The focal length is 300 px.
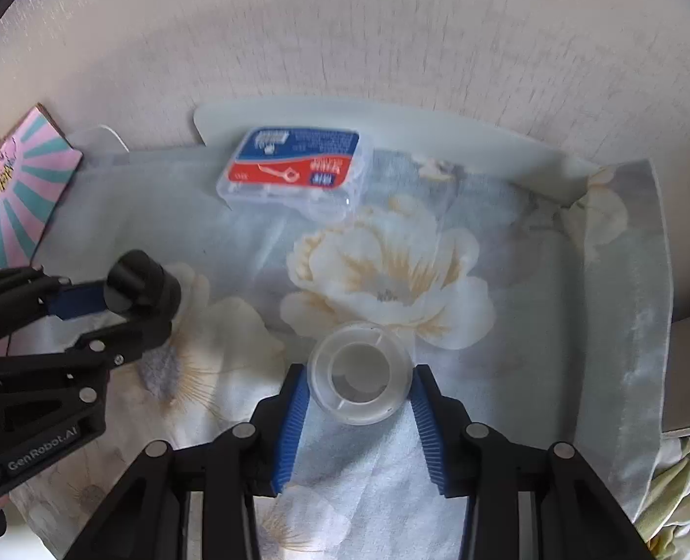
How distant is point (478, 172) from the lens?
0.505ft

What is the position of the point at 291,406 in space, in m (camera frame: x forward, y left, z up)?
(0.086, 0.017, -0.039)

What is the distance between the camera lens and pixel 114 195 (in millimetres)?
195

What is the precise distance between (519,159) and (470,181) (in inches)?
1.26

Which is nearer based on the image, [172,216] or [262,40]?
[262,40]

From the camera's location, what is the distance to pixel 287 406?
0.09 meters

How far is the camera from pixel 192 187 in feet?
0.59

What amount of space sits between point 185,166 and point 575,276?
10.24 inches

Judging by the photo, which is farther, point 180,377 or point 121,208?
point 121,208

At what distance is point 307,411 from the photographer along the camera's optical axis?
11.3 centimetres

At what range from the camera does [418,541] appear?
85mm

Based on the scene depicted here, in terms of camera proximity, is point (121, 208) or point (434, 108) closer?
point (434, 108)

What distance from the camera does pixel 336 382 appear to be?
0.12m

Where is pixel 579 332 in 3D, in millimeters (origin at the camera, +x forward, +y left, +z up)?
(112, -113, -24)

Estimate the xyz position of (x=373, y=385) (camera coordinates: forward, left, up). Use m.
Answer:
(0.115, -0.011, -0.042)

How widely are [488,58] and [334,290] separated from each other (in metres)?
0.13

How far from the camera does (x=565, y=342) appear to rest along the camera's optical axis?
0.11 meters

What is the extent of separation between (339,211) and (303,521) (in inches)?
5.55

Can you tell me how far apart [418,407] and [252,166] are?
0.14 m

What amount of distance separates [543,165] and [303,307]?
0.493ft

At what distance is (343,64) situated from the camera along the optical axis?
0.12m
